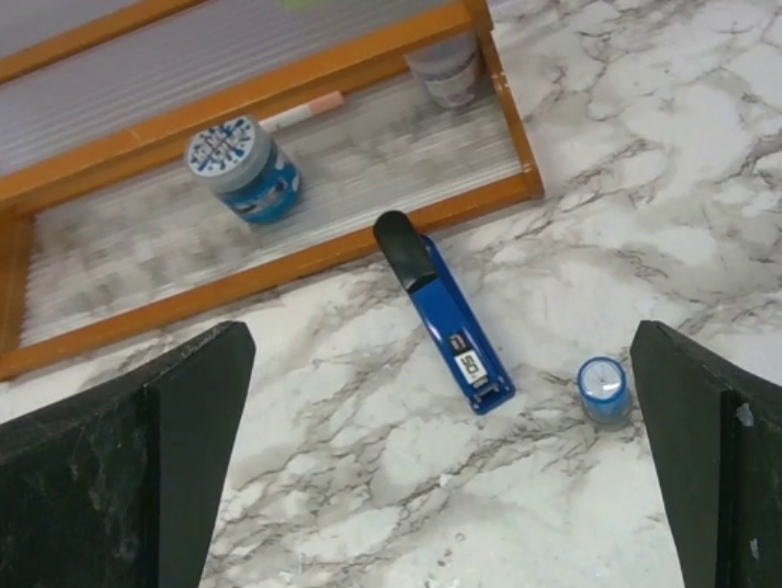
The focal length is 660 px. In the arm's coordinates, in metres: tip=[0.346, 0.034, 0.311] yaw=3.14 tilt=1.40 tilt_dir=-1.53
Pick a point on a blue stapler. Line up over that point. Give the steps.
Blue stapler: at (408, 248)
Going straight down, the gripper lands at: (588, 516)
Offset right in the picture ≈ -0.100 m
Offset up in the picture ≈ 0.169 m
Picture right, in the arm's axes = (cos(yaw), sin(yaw)) = (cos(3.14), sin(3.14)) = (-1.000, 0.002)
Picture up, in the arm's axes = (-sin(yaw), cos(yaw)) = (-0.002, -1.000)
Move = offset right × picture right + offset up × picture up = -0.100 × (-1.000, 0.002) + 0.169 × (-0.002, -1.000) = (0.100, -0.169) m
Target = tip + move = (0.346, 0.034) + (0.100, -0.169) = (0.446, -0.135) m
Distance to move = √(0.100² + (-0.169)²) = 0.196 m
Lined up already (within 0.02 m)? 0.196 ≥ 0.02, so no
